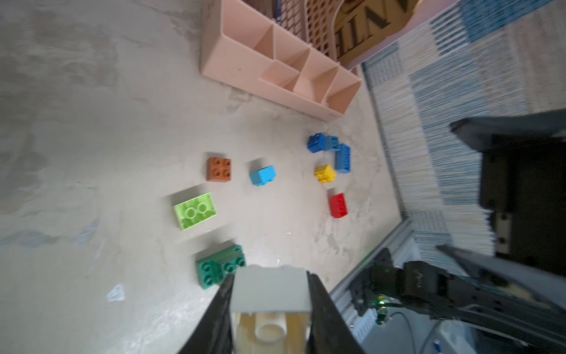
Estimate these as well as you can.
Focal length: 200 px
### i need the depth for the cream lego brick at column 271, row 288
Approx. 0.078 m.

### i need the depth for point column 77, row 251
Approx. 0.202 m.

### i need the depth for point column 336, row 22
Approx. 0.432 m.

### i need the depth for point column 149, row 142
Approx. 0.256 m.

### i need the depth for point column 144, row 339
Approx. 0.220 m.

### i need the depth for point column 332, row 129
Approx. 0.503 m.

